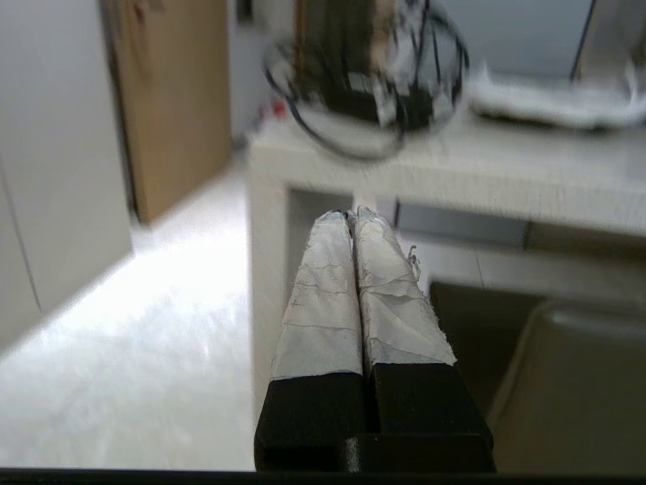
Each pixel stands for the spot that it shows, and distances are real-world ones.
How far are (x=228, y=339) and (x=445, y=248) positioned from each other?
121.4cm

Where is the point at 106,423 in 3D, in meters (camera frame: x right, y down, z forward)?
(-0.574, 0.479, 1.133)

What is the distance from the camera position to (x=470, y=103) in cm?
54.4

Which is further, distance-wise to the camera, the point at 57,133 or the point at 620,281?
the point at 620,281

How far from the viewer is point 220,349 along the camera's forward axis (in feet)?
4.656

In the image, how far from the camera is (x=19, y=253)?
1.357m

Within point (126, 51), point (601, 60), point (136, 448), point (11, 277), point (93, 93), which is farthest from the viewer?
point (601, 60)

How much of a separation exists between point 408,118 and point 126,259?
174.1cm

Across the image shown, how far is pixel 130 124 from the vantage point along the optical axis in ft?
6.518

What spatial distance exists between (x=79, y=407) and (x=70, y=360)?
0.701ft

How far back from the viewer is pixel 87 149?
160.0cm

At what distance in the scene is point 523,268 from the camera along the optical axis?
2051mm

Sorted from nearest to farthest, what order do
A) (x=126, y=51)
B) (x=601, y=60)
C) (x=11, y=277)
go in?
(x=11, y=277), (x=126, y=51), (x=601, y=60)

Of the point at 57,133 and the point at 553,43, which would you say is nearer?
the point at 57,133

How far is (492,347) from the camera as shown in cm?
62.5

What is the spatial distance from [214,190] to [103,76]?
113.1 centimetres

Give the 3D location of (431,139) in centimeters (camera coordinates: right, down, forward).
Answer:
(11.2, -10.7, 45.9)

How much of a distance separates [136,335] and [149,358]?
0.143 m

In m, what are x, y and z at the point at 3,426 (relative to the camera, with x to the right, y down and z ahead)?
(-0.839, 0.481, 1.107)

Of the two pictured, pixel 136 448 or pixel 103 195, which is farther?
pixel 103 195

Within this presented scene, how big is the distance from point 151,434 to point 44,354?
522mm

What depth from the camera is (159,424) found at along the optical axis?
1.144 meters

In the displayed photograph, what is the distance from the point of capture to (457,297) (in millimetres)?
735
